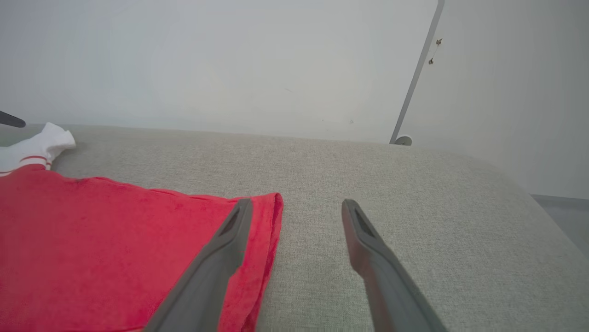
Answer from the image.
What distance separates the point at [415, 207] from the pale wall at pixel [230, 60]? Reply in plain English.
It's about 41.2 centimetres.
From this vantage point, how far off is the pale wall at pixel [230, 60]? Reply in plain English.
It's roughly 43.4 centimetres from the lens.
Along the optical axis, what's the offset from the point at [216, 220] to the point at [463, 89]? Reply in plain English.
The point at [463, 89] is farther by 28.3 centimetres.
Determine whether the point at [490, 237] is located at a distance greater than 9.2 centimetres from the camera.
yes
